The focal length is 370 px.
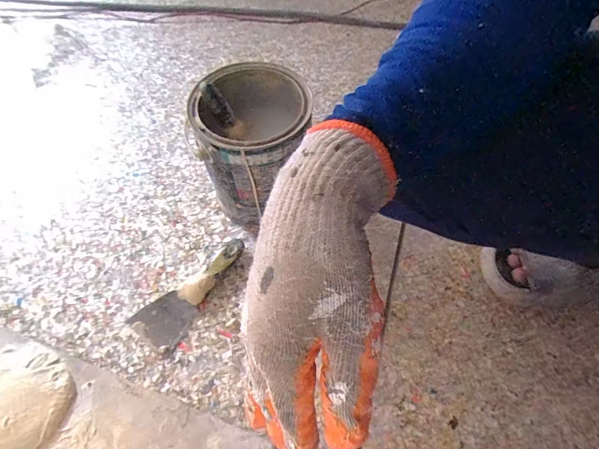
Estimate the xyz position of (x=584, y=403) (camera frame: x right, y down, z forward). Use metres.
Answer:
(0.360, 0.227, 0.467)

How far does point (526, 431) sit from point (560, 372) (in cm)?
9.5

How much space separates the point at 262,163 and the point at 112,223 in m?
0.312

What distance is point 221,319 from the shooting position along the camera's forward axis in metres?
0.528

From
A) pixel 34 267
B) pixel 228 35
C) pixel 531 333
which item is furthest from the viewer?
pixel 228 35

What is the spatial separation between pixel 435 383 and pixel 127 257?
486 millimetres

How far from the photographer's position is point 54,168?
671 mm

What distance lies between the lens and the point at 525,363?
0.494 meters

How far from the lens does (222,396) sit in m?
0.476

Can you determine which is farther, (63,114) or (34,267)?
(63,114)

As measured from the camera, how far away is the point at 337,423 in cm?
18.6

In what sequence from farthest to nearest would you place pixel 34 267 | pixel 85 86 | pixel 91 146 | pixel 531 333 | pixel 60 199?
pixel 85 86 → pixel 91 146 → pixel 60 199 → pixel 34 267 → pixel 531 333

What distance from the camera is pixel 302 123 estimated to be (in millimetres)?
464

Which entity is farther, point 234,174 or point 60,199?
point 60,199

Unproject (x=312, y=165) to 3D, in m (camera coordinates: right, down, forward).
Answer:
(0.006, -0.030, 0.188)

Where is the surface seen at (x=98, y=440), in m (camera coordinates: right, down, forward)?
(-0.240, 0.259, 0.439)

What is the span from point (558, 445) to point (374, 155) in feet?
1.562

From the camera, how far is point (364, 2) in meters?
0.953

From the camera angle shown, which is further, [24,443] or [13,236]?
[13,236]

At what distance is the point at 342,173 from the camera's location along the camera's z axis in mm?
184

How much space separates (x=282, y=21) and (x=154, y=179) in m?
0.549

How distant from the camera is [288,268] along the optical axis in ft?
0.588

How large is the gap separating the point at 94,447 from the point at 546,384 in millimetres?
570
